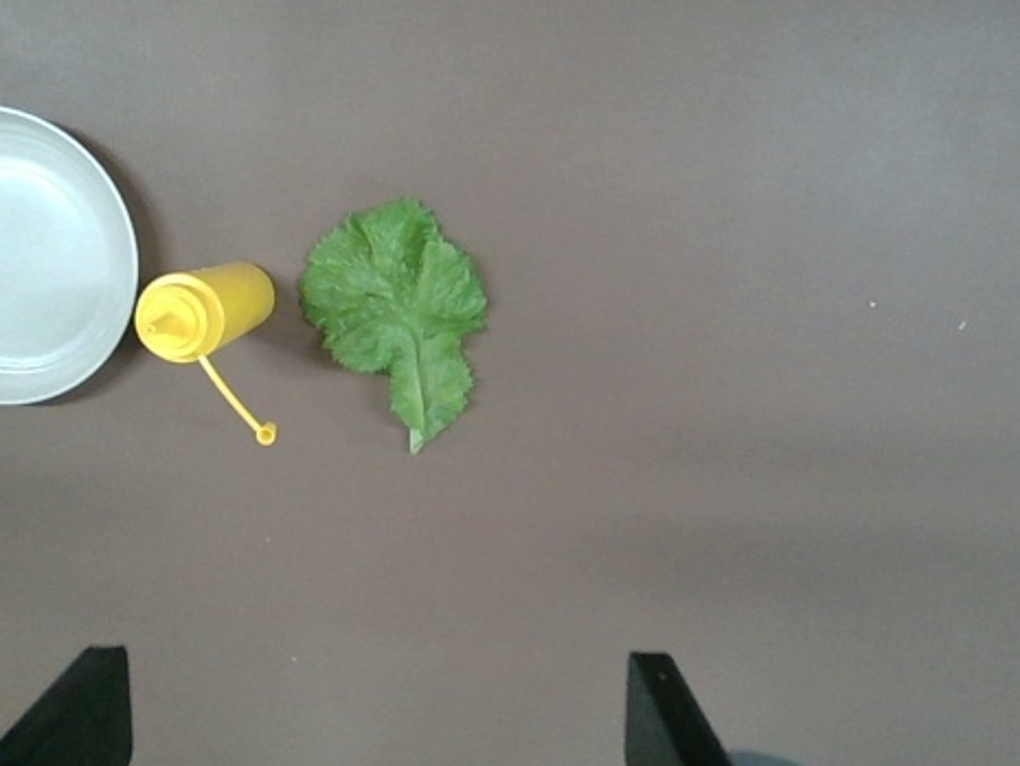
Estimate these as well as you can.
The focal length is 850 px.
I'm curious how wide the green lettuce leaf at pixel (389, 295) is. Answer in cm. Leave out the unit.
=> 14.1
Depth reading at the yellow squeeze bottle at pixel (200, 310), in cm? Leave out the unit.
=> 43.9
